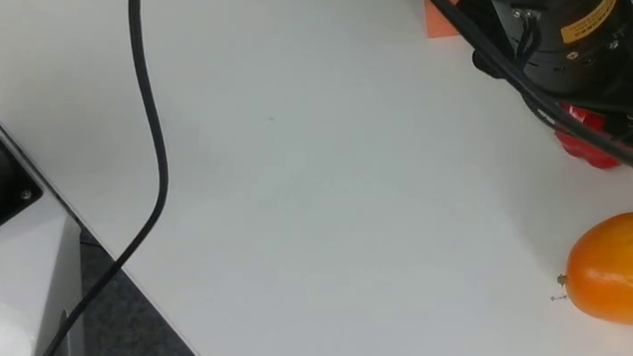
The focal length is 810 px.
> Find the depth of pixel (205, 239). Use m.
Around 0.556 metres.
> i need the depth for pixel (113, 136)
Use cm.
Around 62.7 centimetres.
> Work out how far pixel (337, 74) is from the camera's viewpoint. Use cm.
Around 61.5 centimetres.
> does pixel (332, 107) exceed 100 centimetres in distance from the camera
No.
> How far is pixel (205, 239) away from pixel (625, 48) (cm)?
Around 30.7 centimetres.
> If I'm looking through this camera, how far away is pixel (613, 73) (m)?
Around 0.381 metres.
